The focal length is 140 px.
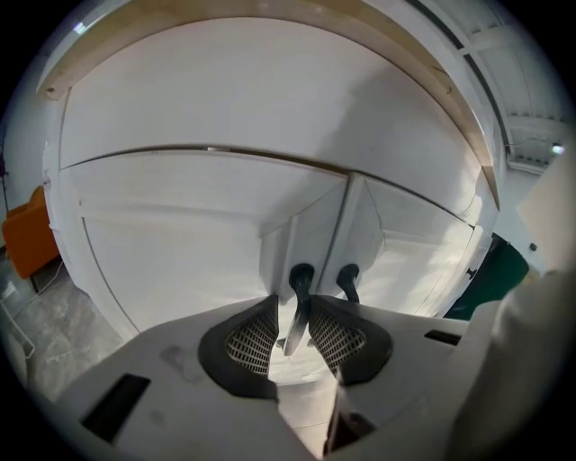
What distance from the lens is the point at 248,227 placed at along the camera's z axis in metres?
0.094

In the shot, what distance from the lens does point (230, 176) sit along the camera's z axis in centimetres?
7.8

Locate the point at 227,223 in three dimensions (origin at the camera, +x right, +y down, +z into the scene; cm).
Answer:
(-4.4, -0.5, 9.0)

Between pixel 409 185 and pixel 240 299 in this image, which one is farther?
pixel 240 299

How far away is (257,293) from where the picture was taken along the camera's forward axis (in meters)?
0.114

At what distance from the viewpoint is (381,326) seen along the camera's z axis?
52mm

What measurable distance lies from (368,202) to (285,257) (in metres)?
0.071

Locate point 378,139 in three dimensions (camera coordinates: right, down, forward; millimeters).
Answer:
(51, -54, 62)

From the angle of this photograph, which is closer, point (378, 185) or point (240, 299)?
point (378, 185)

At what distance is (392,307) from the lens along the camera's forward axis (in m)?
0.148

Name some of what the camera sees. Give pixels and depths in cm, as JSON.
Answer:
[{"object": "twin handle", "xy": [347, 278], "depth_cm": 10.9}]

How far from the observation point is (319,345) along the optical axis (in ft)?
0.291

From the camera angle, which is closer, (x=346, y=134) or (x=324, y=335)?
(x=346, y=134)

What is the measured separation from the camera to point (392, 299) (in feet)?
0.451

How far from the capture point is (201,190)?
0.079 meters

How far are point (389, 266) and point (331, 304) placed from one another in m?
0.069

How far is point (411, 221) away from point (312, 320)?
11.6cm

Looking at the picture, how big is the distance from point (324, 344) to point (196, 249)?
113 mm
